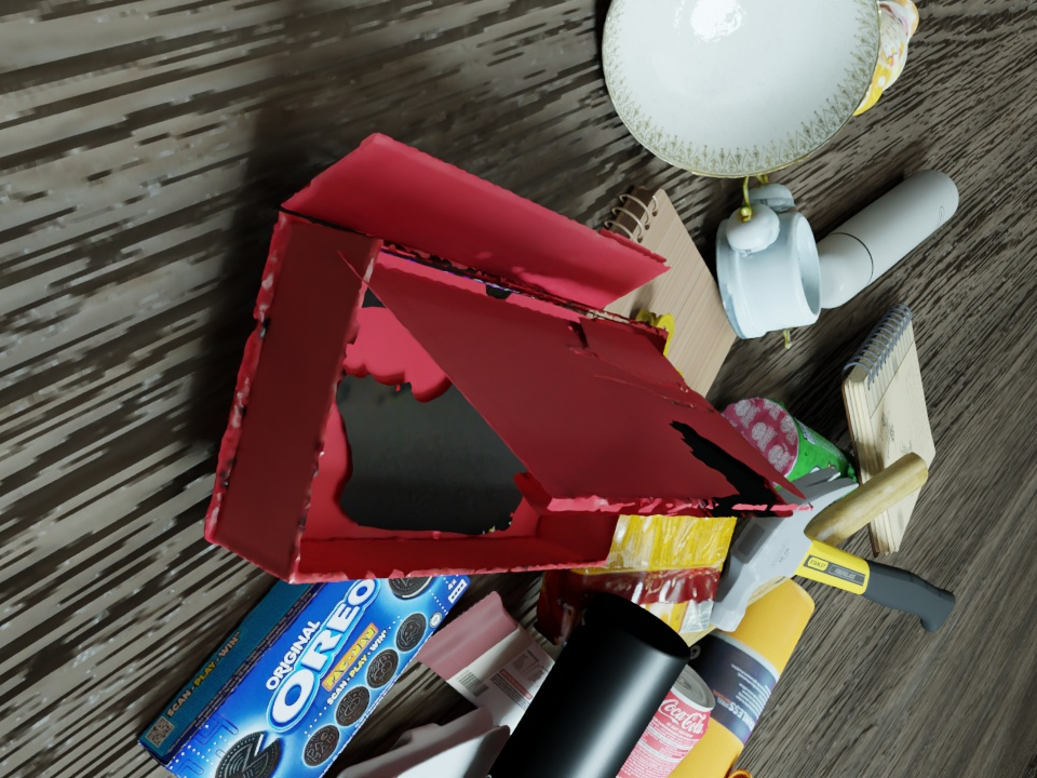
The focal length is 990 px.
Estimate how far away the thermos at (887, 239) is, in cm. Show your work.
Opposite edges: (820, 284), (955, 183)
Real size parallel to the image plane ≈ 14.2 cm
Size in the image = √((955 − 820)² + (284 − 183)²) = 169 px
Distance from the camera = focal length × real size / size in the image = 990 × 14.2 / 169 = 83.2 cm
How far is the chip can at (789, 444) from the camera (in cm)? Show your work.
Opposite edges: (742, 399), (850, 479)
Real size parallel to the image plane ≈ 10.8 cm
Size in the image = √((850 − 742)² + (479 − 399)²) = 134 px
Distance from the camera = focal length × real size / size in the image = 990 × 10.8 / 134 = 79.8 cm
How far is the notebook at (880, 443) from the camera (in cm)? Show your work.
Opposite edges: (904, 304), (875, 554)
Real size parallel to the image plane ≈ 22.6 cm
Size in the image = √((904 − 875)² + (554 − 304)²) = 252 px
Distance from the camera = focal length × real size / size in the image = 990 × 22.6 / 252 = 88.8 cm
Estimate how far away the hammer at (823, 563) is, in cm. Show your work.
Opposite edges: (714, 597), (954, 597)
Real size parallel to the image plane ≈ 18.4 cm
Size in the image = 954 − 714 = 240 px
Distance from the camera = focal length × real size / size in the image = 990 × 18.4 / 240 = 75.9 cm
